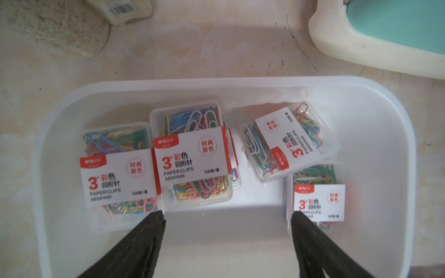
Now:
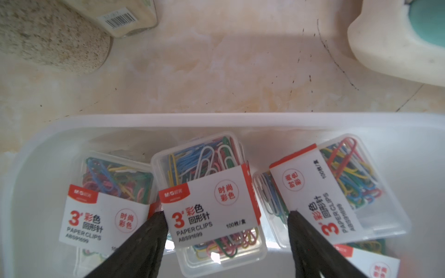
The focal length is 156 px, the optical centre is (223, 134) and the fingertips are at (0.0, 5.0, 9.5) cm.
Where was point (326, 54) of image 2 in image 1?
[294, 43]
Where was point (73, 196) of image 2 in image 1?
[85, 167]
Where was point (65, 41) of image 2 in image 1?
[73, 25]
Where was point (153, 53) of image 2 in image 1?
[149, 40]
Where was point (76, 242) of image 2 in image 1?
[101, 201]
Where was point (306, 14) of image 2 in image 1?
[278, 11]
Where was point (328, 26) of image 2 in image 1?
[295, 20]
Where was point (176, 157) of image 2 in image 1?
[169, 118]
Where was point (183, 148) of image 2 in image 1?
[176, 109]
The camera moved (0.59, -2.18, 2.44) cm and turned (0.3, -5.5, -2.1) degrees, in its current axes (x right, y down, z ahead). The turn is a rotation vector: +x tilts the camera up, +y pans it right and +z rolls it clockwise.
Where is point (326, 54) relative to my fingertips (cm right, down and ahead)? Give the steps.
Same point in image 1: (294, 43)
Lens distortion: small, but non-square pixels can throw off triangulation
Estimated depth ≈ 12.5 cm
Right of the camera ≈ 8.3 cm
Down from the camera ≈ -6.0 cm
Offset = (right, down, depth) - fingertips = (8.3, -6.0, 12.5) - (0.0, 5.0, 9.5) = (8.3, -11.0, 3.0) cm
Between the fingers? no
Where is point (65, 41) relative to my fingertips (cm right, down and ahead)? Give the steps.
Same point in image 1: (73, 25)
Lens distortion: small
Corrected for the turn = (73, 25) rotated by (-0.3, 5.5, 2.1) degrees = (103, 30)
Shift in x = 103 - 65 = 38 px
Pixels from centre = 103 - 223 = -120 px
Depth = (focal length × move right - pixels from centre × move ahead) / shift = (156 × 0.59 - (-120) × 2.44) / 38 = (92.04 - (-292.8)) / 38 = 384.84 / 38 = 10.1 cm
Right of the camera ≈ -10.3 cm
Down from the camera ≈ -5.7 cm
Offset = (right, down, depth) - fingertips = (-10.3, -5.7, 10.1) - (0.0, 5.0, 9.5) = (-10.3, -10.7, 0.6) cm
Between the fingers? no
